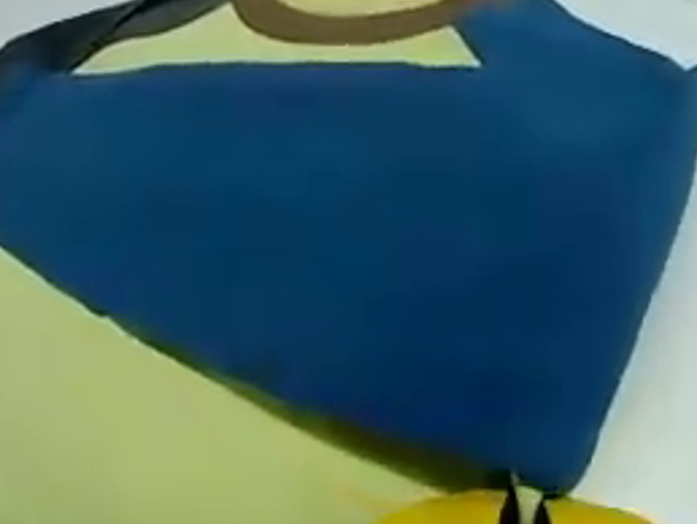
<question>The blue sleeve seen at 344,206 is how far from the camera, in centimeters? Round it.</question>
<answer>17</answer>
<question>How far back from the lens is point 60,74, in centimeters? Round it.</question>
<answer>26</answer>
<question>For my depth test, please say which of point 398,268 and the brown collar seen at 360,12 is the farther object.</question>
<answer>brown collar seen at 360,12</answer>
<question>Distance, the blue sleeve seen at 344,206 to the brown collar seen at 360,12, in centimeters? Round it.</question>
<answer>11</answer>
